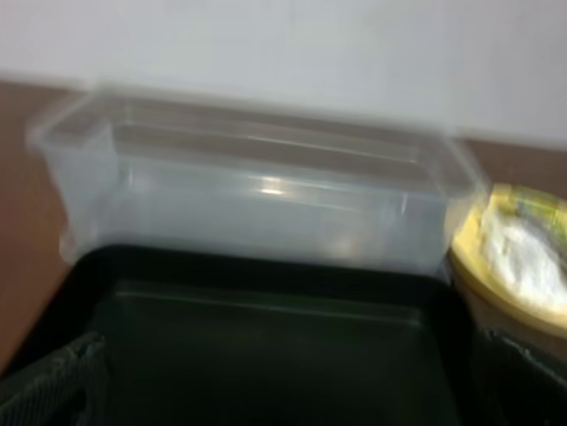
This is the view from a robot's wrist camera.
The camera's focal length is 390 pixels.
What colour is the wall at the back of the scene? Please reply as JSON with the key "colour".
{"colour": "white"}
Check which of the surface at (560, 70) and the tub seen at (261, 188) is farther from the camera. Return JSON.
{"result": "surface at (560, 70)"}
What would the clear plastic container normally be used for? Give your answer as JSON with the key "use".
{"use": "storing or holding things"}
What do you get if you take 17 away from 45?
Twenty-eight
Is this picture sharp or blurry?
It is quite blurry, with soft edges on everything in view.
